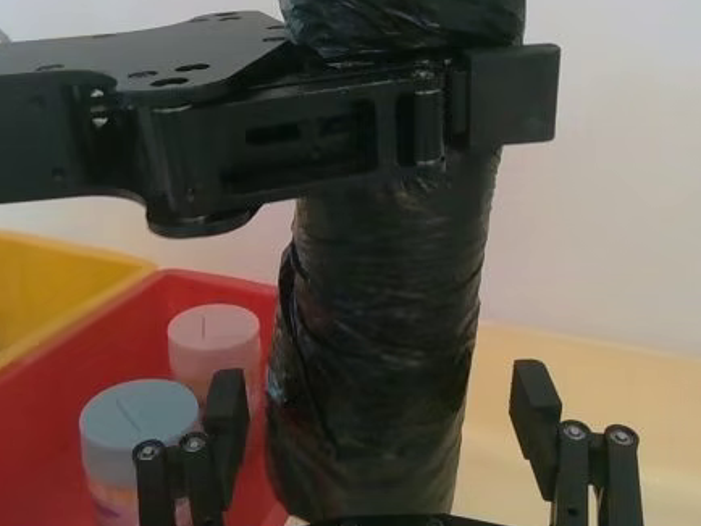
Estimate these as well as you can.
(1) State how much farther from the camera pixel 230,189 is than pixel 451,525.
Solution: 0.024 m
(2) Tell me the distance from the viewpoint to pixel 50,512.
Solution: 0.326 m
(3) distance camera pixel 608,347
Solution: 0.363 m
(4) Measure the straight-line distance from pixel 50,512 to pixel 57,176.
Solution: 0.255 m
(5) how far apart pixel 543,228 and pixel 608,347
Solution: 0.083 m
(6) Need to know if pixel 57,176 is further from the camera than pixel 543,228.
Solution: no
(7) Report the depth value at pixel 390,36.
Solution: 0.136 m
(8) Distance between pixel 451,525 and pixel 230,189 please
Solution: 0.072 m
